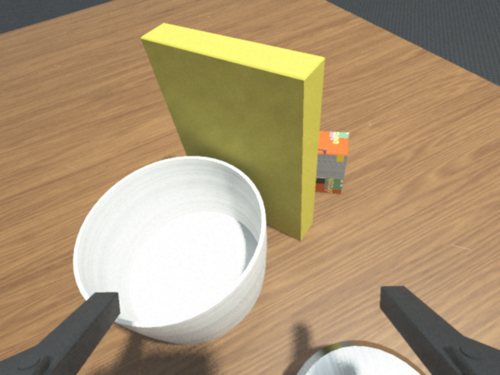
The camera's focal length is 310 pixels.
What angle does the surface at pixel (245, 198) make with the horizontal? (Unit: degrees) 86
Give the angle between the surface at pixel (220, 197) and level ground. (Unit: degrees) 84
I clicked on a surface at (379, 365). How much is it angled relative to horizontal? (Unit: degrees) 0
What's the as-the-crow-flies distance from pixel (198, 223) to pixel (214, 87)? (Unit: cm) 13.2
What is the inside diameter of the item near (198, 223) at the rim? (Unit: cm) 11.9
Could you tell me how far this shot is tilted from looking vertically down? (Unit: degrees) 40
